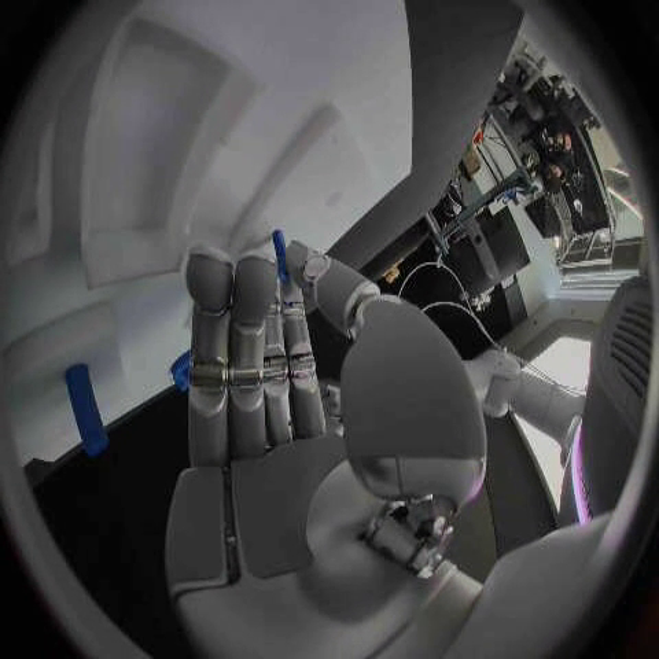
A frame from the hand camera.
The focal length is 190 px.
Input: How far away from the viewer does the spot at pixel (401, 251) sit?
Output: Around 116.9 centimetres.
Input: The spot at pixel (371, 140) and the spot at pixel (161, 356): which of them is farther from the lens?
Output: The spot at pixel (161, 356).
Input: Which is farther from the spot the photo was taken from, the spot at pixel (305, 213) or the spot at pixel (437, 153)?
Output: The spot at pixel (437, 153).
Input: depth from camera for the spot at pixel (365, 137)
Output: Around 9.2 centimetres.
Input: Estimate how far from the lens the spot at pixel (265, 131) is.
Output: Around 5.8 centimetres.
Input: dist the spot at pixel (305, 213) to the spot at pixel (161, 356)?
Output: Around 18.3 centimetres.
